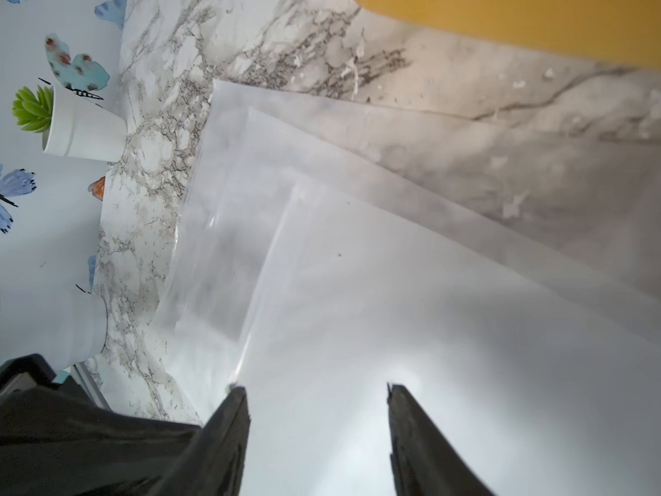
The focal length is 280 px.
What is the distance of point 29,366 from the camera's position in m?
0.13

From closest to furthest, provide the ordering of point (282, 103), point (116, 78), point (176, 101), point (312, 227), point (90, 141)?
point (312, 227)
point (282, 103)
point (176, 101)
point (90, 141)
point (116, 78)

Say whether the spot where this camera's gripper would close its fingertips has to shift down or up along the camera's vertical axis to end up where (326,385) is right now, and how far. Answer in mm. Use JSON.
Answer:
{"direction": "down", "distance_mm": 28}

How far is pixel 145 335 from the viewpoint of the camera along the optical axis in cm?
32.3

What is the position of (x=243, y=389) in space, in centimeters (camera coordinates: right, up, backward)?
(-2.9, -4.4, -9.0)

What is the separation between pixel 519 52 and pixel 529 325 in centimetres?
10.8

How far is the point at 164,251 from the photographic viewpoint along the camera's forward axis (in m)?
0.31

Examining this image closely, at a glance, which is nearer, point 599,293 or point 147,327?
point 599,293

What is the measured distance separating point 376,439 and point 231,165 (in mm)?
218

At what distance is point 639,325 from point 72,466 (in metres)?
0.20

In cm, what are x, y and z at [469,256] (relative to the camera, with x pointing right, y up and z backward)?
(6.2, -0.3, -13.0)

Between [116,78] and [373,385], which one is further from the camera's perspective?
[116,78]

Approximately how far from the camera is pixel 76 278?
0.50m

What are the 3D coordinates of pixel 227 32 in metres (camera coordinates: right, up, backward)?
(-0.101, 0.195, -0.261)

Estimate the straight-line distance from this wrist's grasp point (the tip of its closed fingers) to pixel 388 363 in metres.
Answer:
0.06

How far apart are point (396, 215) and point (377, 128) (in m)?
0.05

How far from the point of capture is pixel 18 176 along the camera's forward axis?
16.62 inches

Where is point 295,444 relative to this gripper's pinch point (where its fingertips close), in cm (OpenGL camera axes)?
(-1.7, -6.9, -8.4)

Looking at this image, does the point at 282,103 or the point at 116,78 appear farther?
the point at 116,78

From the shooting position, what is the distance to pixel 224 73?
0.26m

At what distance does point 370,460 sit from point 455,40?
204mm

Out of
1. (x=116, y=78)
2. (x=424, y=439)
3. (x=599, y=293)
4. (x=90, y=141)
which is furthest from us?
(x=116, y=78)

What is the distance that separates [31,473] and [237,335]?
13.4 centimetres

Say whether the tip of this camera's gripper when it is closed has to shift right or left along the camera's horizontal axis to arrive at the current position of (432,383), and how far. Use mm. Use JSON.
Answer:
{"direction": "right", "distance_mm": 54}

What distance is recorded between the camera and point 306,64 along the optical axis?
19.7 centimetres

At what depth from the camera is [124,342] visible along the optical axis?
14.25 inches

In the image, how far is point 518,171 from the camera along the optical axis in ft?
0.40
